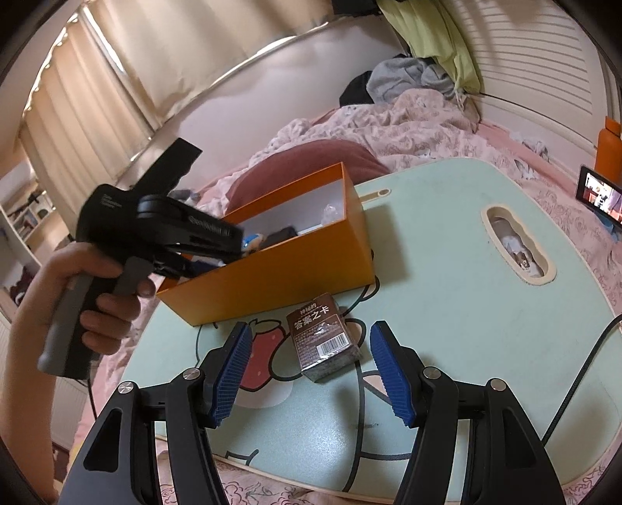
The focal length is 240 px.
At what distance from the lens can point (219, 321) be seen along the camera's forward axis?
256mm

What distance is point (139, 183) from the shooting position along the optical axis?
0.435 ft

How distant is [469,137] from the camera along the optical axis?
393 mm

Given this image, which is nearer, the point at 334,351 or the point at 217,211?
the point at 334,351

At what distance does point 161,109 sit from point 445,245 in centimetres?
165.7

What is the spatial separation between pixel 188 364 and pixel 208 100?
142.0 cm

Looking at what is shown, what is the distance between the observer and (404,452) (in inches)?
3.55

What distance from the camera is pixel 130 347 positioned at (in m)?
0.408

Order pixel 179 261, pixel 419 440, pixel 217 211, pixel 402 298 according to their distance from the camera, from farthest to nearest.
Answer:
pixel 217 211
pixel 179 261
pixel 402 298
pixel 419 440

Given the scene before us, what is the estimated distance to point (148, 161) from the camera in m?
1.274

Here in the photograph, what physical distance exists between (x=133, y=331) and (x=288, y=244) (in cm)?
49.5

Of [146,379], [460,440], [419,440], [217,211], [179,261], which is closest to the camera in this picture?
[419,440]

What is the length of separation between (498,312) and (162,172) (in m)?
0.259

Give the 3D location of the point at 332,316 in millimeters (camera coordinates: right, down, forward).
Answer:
(15, 36, 163)

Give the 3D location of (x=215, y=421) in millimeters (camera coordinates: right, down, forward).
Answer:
(-31, 52, 62)

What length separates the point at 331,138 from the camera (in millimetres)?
587

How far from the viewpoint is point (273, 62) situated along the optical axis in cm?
92.5

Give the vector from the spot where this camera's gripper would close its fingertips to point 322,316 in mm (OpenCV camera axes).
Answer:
(7, 1, 38)

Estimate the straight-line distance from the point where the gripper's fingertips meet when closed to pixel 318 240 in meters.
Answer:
0.067

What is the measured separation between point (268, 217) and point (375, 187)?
15.1cm

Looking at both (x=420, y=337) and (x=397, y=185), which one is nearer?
(x=420, y=337)

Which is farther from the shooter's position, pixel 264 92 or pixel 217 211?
pixel 264 92

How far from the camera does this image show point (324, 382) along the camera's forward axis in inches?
5.83

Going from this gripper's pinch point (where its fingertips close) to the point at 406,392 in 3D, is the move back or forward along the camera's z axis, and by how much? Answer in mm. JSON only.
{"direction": "back", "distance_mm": 61}

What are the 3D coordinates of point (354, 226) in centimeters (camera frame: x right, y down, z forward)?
(3.2, -2.8, 17.2)

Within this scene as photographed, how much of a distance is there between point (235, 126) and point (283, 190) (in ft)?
4.037

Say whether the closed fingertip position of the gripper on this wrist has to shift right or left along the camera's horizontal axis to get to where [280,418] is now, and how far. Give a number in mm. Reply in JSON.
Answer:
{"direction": "left", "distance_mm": 22}
